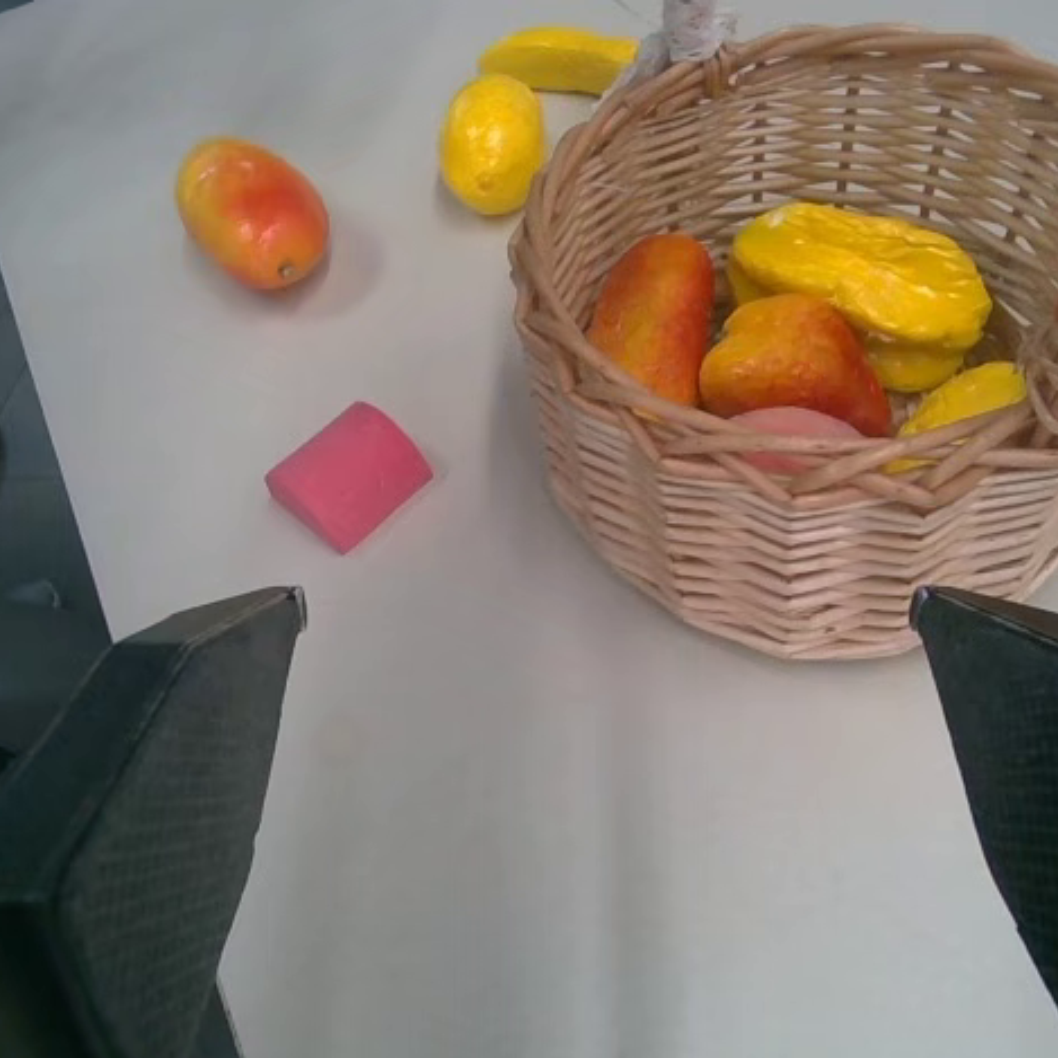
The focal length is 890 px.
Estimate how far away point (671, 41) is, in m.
0.300
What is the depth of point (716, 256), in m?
0.345
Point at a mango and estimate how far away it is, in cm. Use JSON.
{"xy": [251, 208], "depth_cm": 39.2}
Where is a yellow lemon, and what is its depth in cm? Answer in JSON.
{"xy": [553, 57], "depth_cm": 46.8}
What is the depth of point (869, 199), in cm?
33.6
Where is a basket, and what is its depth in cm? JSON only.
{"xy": [932, 129], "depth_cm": 31.1}
